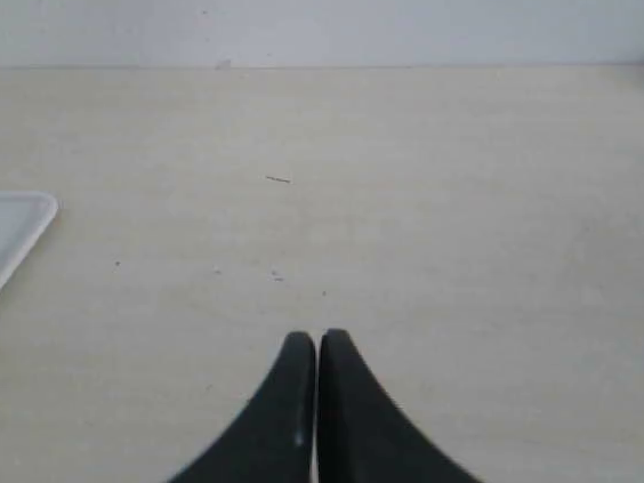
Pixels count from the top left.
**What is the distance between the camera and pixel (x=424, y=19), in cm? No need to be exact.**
Maybe 63 cm.

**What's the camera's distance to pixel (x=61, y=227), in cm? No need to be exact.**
Its depth is about 44 cm.

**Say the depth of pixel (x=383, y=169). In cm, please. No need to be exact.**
Depth: 48 cm.

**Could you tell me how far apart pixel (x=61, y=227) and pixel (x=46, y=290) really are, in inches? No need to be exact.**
Around 3 in, point to point.

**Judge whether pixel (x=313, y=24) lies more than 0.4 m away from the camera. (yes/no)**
Yes.

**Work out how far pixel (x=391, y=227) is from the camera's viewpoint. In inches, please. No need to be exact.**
Roughly 16 in from the viewpoint.

